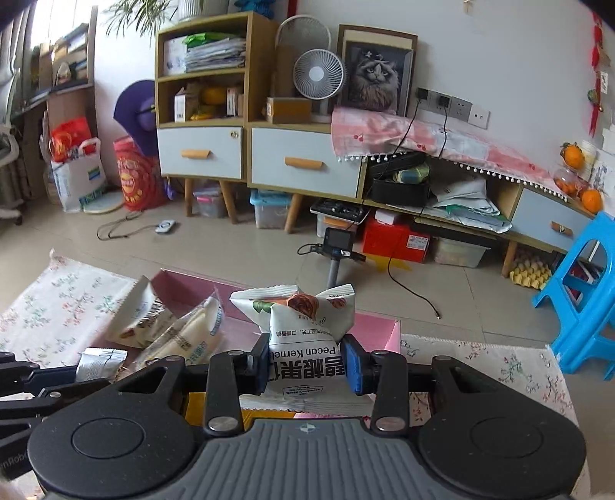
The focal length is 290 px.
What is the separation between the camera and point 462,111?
2.836 feet

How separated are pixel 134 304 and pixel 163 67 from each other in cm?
102.0

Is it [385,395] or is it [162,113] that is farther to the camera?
[162,113]

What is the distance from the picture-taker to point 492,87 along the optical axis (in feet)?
2.513

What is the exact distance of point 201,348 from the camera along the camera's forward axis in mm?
226

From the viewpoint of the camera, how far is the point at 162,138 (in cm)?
89.4

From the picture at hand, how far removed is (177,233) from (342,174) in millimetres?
660

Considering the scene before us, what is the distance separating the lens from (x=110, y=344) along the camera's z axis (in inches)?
8.10

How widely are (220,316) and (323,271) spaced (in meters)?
0.683

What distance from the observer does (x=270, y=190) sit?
3.160 ft

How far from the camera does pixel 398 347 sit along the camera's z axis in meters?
0.220

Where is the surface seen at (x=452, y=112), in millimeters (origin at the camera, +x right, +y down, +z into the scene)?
(552, -615, 877)

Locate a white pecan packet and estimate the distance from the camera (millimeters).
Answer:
(308, 346), 121 millimeters

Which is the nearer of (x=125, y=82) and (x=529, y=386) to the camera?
(x=529, y=386)

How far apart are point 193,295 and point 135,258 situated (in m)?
0.791

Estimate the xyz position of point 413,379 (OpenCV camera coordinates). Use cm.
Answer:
(3.5, 3.6, 8.6)

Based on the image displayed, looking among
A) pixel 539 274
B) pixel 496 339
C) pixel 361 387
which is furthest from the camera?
pixel 539 274

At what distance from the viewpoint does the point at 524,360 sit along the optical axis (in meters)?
0.264
